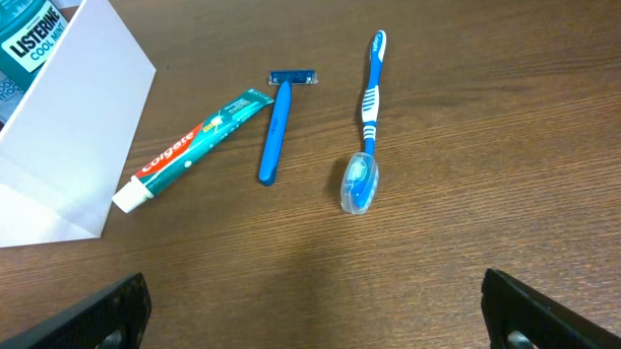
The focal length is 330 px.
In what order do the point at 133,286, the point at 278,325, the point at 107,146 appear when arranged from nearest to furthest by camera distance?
the point at 133,286
the point at 278,325
the point at 107,146

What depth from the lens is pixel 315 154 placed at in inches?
9.81

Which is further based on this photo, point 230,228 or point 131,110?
point 131,110

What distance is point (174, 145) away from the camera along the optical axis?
25.3 centimetres

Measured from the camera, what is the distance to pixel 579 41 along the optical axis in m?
0.266

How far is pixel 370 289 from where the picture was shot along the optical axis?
19.1 cm

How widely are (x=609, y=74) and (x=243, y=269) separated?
0.977 feet

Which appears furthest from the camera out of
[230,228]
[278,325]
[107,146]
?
[107,146]

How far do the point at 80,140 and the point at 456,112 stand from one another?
275 millimetres

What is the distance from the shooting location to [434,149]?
0.767ft

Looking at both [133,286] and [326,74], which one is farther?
[326,74]

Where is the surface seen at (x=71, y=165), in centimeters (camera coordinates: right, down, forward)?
(-16.3, -0.6, 22.1)

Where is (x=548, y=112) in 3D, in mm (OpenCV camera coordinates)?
(170, -45, 235)

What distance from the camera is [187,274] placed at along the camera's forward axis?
8.45 inches

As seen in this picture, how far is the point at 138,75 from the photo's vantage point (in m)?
0.310

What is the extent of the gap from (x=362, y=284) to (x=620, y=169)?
17.5 cm

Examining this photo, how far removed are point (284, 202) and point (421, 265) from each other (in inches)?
3.83

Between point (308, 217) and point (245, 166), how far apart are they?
0.068 meters

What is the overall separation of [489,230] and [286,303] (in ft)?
0.421

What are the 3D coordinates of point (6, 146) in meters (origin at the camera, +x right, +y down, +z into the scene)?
(-0.169, -0.016, 0.179)

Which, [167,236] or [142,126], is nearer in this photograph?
[167,236]

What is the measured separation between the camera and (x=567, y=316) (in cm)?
6.8

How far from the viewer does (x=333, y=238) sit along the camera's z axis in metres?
0.211
